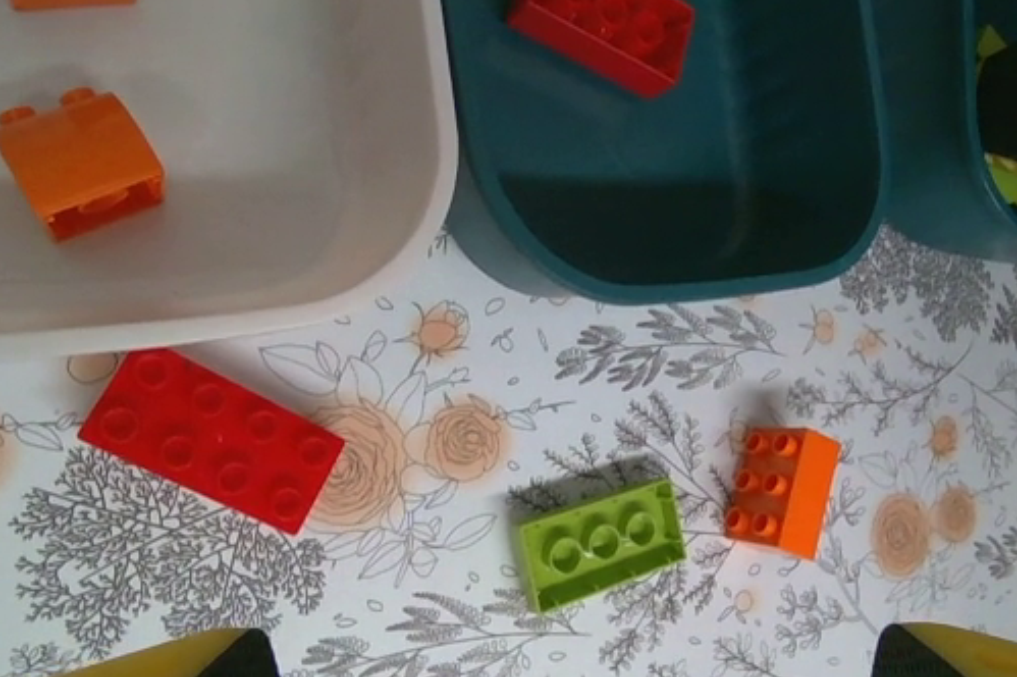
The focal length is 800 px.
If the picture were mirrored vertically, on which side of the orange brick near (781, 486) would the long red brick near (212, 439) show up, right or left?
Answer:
Left
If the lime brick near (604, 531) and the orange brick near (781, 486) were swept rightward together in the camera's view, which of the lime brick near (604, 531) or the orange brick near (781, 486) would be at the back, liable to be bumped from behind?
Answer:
The lime brick
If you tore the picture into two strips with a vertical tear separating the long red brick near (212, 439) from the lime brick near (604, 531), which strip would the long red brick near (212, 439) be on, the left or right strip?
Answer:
Left
